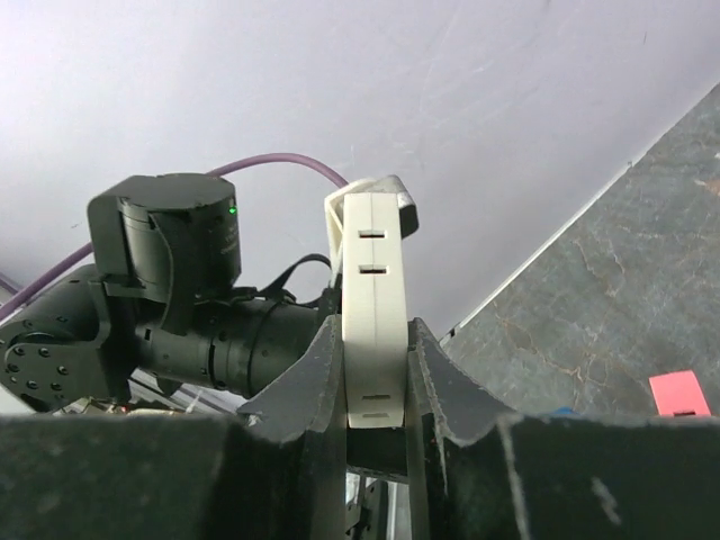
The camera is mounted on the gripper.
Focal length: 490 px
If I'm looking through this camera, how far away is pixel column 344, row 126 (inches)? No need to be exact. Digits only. 21
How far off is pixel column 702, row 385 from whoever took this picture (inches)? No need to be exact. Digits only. 10
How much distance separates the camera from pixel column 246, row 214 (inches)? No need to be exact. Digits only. 24
